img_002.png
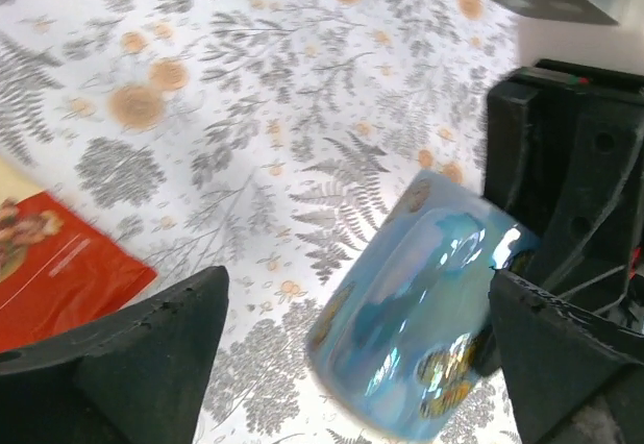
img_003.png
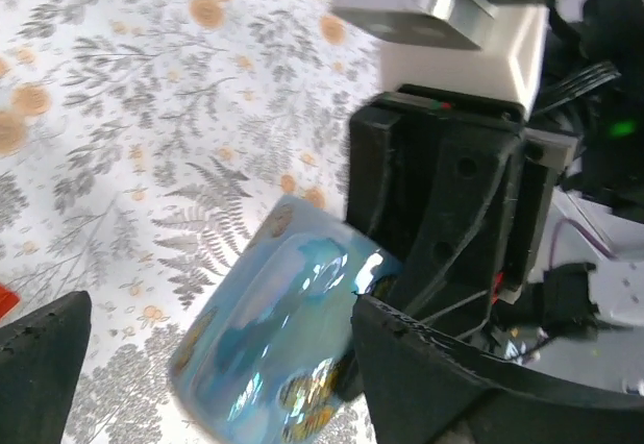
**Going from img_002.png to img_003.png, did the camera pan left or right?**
right

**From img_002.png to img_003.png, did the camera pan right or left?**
right

